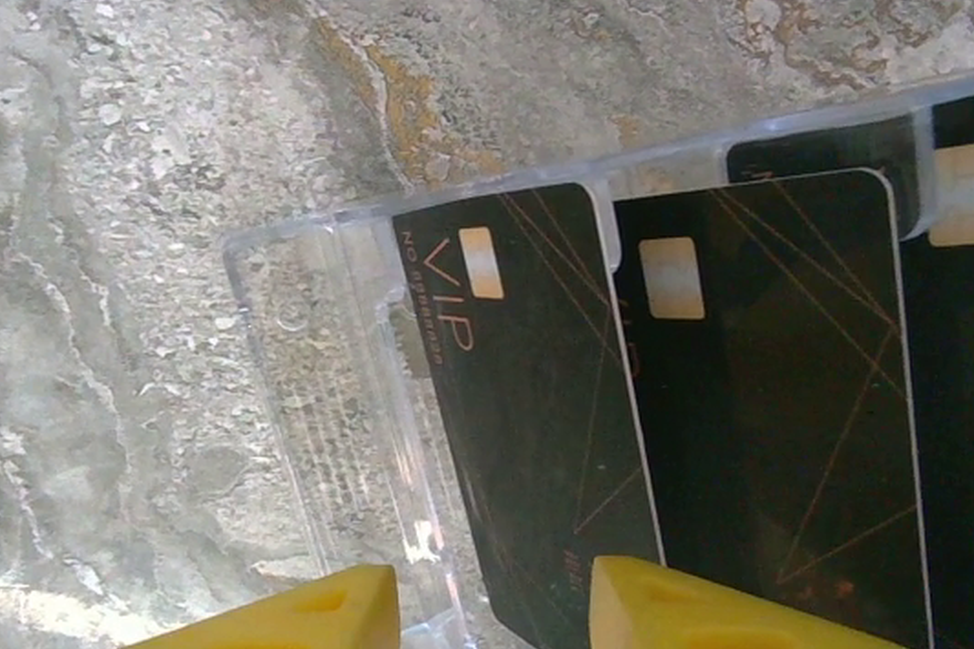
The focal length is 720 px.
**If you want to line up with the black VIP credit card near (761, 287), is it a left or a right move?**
right

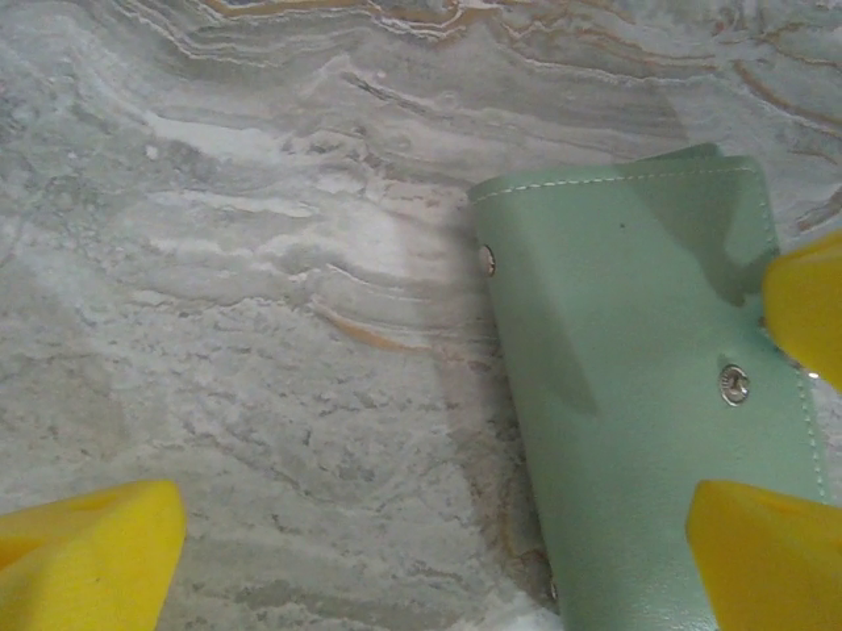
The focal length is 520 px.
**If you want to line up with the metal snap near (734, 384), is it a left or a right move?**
right

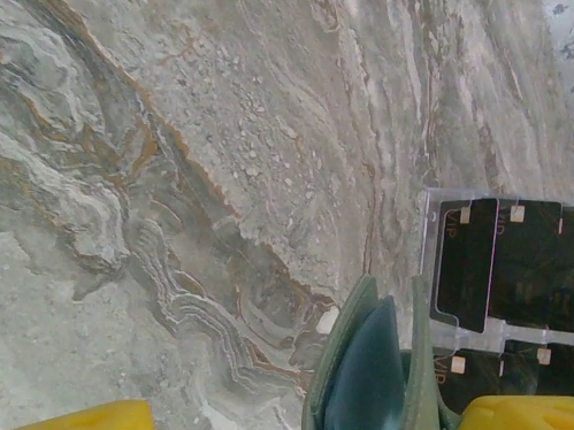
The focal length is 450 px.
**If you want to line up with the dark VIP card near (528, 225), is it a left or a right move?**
right

